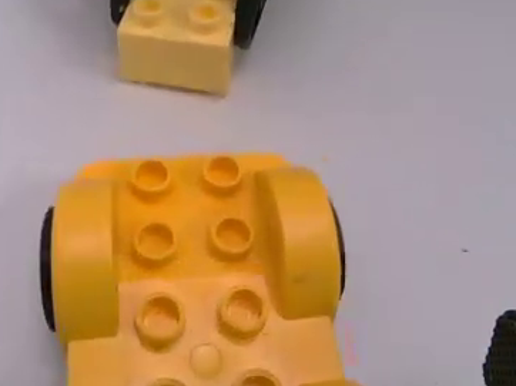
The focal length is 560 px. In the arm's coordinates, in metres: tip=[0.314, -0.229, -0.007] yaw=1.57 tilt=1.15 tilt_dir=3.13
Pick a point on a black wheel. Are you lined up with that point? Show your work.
Black wheel: pixel (47, 287)
Spot straight below the gripper: (222, 364)
Gap right in the picture ≈ -0.035 m
Gap up in the picture ≈ 0.015 m
Picture right, in the arm's axes = (cos(yaw), sin(yaw)) = (cos(1.57), sin(1.57)) = (0.001, 1.000)
Picture up, in the arm's axes = (-sin(yaw), cos(yaw)) = (-1.000, 0.001)
Move = gap right * picture right + gap up * picture up = -0.035 * (0.001, 1.000) + 0.015 * (-1.000, 0.001) = (-0.015, -0.035) m
Goal = tip + move = (0.314, -0.229) + (-0.015, -0.035) = (0.299, -0.264) m
Length of the move = sqrt((-0.015)^2 + (-0.035)^2) = 0.038 m
Lined up (within 0.02 m)? 0.038 >= 0.02, so no
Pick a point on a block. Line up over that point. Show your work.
Block: pixel (174, 32)
Spot straight below the gripper: (222, 364)
Gap right in the picture ≈ -0.013 m
Gap up in the picture ≈ 0.091 m
Picture right, in the arm's axes = (cos(yaw), sin(yaw)) = (cos(1.57), sin(1.57)) = (0.001, 1.000)
Picture up, in the arm's axes = (-sin(yaw), cos(yaw)) = (-1.000, 0.001)
Move = gap right * picture right + gap up * picture up = -0.013 * (0.001, 1.000) + 0.091 * (-1.000, 0.001) = (-0.091, -0.013) m
Goal = tip + move = (0.314, -0.229) + (-0.091, -0.013) = (0.223, -0.242) m
Length of the move = sqrt((-0.091)^2 + (-0.013)^2) = 0.092 m
Already lined up (within 0.02 m)? 0.092 >= 0.02, so no
